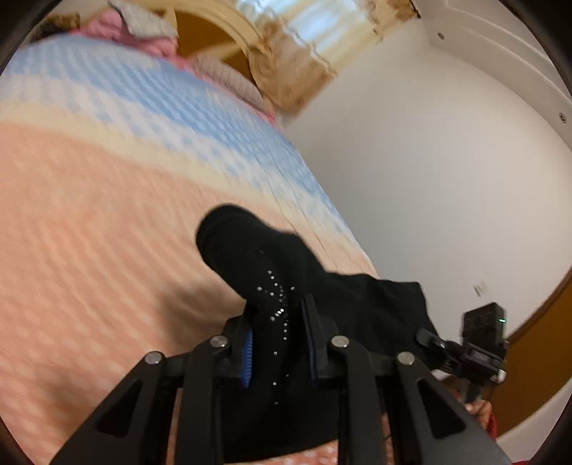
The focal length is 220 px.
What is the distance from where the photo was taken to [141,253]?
19.6 cm

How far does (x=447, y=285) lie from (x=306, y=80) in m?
1.897

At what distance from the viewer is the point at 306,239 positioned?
0.483 meters

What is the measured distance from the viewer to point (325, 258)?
1.605 ft

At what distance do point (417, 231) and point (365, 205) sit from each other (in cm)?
45.3

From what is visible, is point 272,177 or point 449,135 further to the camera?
point 449,135

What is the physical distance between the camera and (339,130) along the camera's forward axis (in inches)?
65.99

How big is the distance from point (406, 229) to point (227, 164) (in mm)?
1354

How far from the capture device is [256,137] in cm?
76.6

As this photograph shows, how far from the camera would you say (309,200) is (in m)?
0.697

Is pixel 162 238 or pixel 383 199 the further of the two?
pixel 383 199

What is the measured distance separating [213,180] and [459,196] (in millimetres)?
1548

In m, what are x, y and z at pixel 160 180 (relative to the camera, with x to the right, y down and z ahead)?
(-0.173, -0.092, 0.275)

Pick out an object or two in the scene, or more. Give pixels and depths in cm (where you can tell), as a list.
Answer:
- wooden headboard (215, 39)
- white wall (429, 161): 123.9 cm
- black pants (286, 272)
- bed (89, 250)

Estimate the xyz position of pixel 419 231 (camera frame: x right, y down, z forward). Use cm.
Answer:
(96.5, -8.5, 129.2)

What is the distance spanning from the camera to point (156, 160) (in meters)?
0.292

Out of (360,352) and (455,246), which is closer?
(360,352)

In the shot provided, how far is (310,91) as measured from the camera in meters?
1.539
